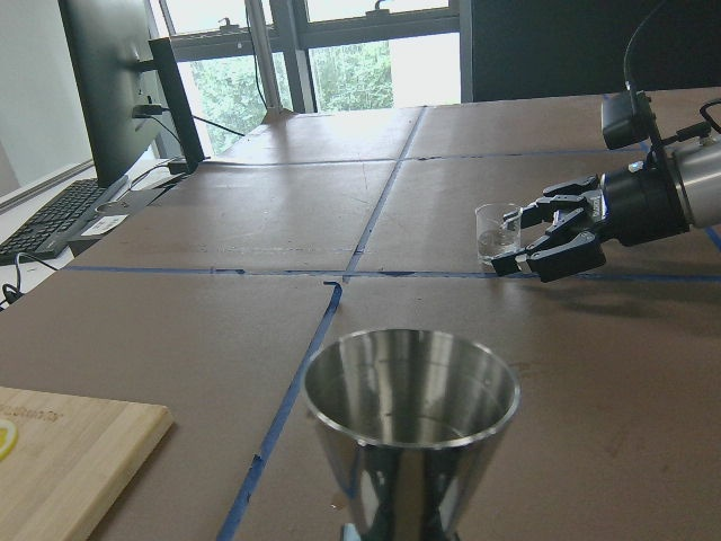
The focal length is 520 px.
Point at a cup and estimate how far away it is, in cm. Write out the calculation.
Position in the image: (497, 219)
Endpoints: (477, 233), (519, 233)
Size in the image = 519 - 477 = 42 px
Actual size ≈ 4.4 cm
Depth = focal length * actual size / size in the image = 520 * 4.4 / 42 = 54.5 cm
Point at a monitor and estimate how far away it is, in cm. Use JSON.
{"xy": [116, 67], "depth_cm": 92.4}
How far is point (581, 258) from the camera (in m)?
0.465
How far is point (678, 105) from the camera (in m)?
1.019
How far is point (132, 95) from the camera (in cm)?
99.6
